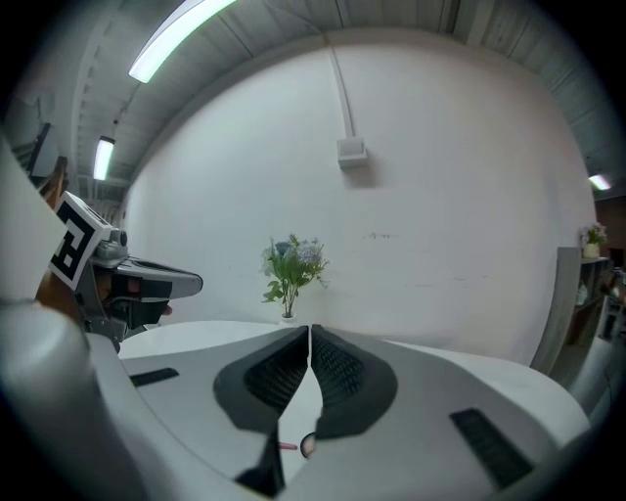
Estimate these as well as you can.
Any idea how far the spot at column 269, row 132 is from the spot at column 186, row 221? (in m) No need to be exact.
approximately 0.65 m

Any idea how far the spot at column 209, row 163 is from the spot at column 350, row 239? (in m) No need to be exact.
approximately 0.79 m

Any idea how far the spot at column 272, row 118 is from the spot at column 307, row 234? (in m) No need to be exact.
approximately 0.53 m

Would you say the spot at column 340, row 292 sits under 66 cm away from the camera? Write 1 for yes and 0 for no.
1

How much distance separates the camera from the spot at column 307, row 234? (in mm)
approximately 468 mm

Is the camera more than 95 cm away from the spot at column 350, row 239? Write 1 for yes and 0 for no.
0

